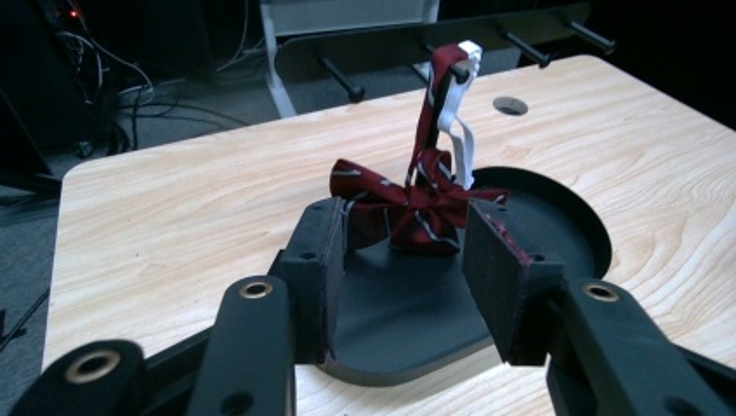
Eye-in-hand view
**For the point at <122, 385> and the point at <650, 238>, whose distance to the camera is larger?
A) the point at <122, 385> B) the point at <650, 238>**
B) the point at <650, 238>

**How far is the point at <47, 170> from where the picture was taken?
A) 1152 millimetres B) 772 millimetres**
A) 1152 millimetres

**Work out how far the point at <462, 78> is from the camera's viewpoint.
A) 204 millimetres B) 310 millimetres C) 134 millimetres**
A) 204 millimetres

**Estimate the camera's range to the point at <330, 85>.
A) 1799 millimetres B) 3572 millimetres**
A) 1799 millimetres

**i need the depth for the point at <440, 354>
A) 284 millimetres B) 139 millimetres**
A) 284 millimetres

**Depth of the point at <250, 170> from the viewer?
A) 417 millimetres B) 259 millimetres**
A) 417 millimetres

